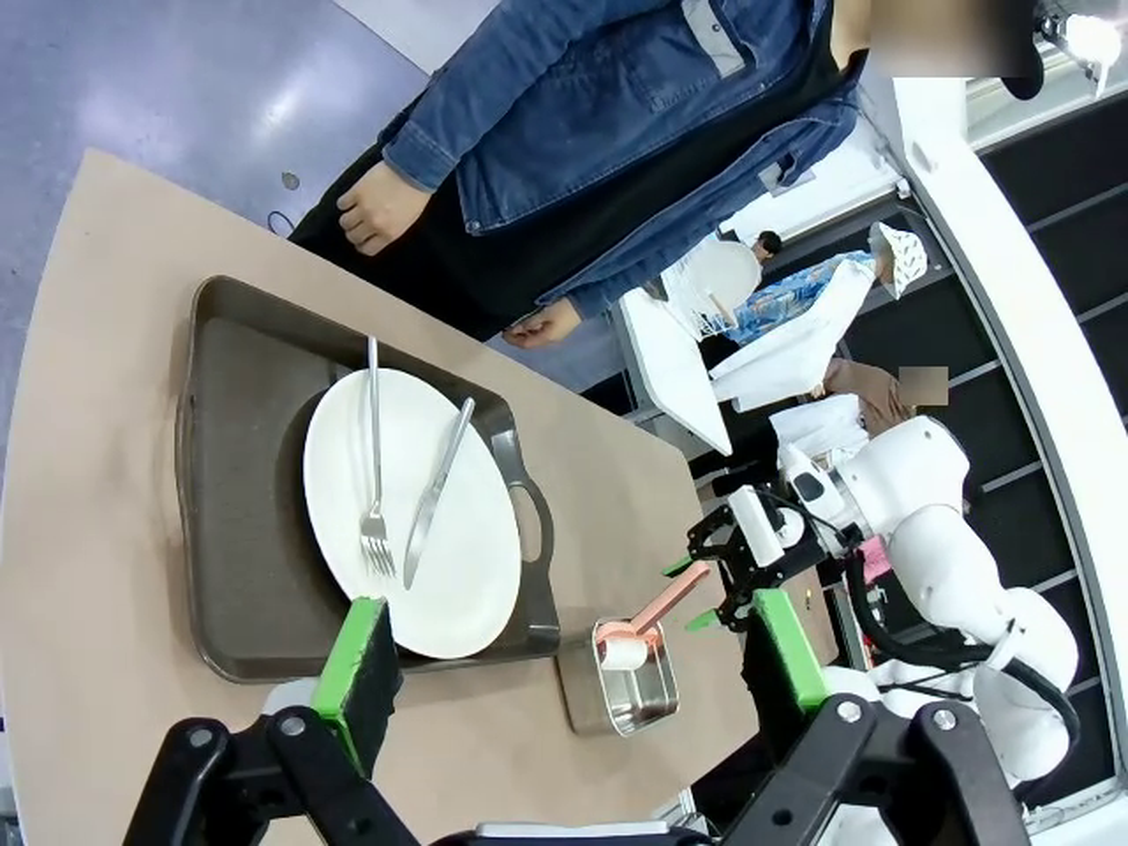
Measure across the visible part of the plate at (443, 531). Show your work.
Actual size ≈ 25.1 cm
Edges: (344, 380), (479, 651)
Apparent size = √((479 − 344)² + (651 − 380)²) = 303 px
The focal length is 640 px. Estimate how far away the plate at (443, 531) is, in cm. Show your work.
Depth = focal length × actual size ÷ apparent size = 640 × 25.1 ÷ 303 = 53.0 cm
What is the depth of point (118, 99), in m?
1.254
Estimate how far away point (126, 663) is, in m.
0.282
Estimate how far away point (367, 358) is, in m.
0.537
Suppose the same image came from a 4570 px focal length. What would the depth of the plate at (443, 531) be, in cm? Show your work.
Depth = focal length × actual size ÷ apparent size = 4570 × 25.1 ÷ 303 = 378.6 cm
